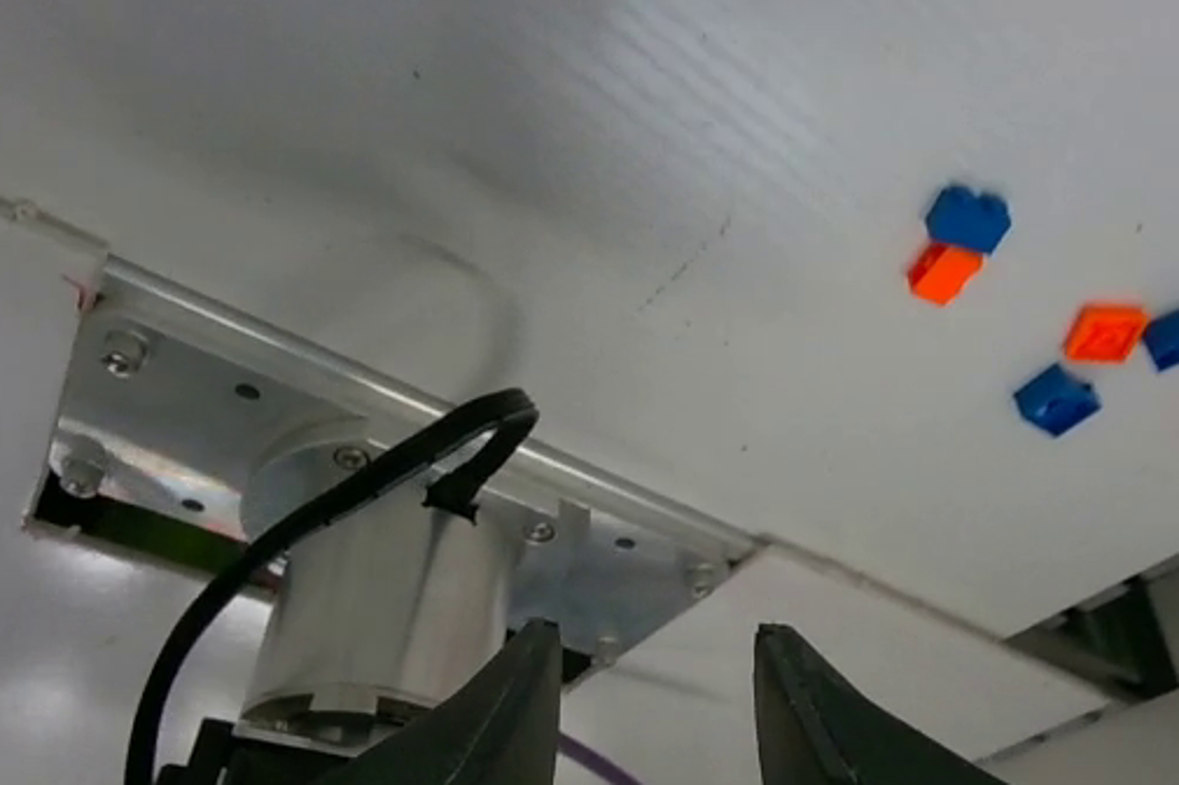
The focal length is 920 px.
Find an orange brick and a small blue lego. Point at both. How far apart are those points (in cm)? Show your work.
Orange brick: at (944, 269), depth ≈ 21.6 cm
Small blue lego: at (1054, 398), depth ≈ 24.8 cm
Difference in the image plane ≈ 4.8 cm
Depth difference = 24.8 - 21.6 = 3.2 cm
Distance = √(difference in the image plane² + depth difference²) = √(4.8² + 3.2²) = 5.8 cm
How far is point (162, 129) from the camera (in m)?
0.194
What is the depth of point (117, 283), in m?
0.223
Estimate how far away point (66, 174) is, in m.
0.202
